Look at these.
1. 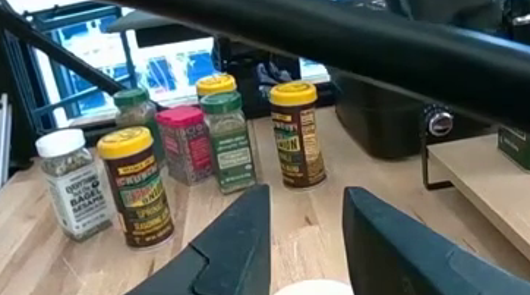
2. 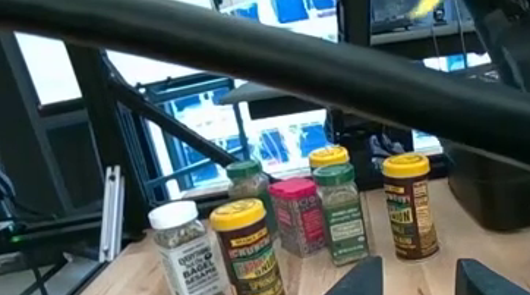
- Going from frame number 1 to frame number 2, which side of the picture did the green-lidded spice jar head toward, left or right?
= right
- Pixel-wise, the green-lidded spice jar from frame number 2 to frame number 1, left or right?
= left
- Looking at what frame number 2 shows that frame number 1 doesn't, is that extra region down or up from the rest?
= up
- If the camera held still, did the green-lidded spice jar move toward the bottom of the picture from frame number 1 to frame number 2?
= yes
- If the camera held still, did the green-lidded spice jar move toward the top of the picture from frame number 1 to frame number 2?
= no
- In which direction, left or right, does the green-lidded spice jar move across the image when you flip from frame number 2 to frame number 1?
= left
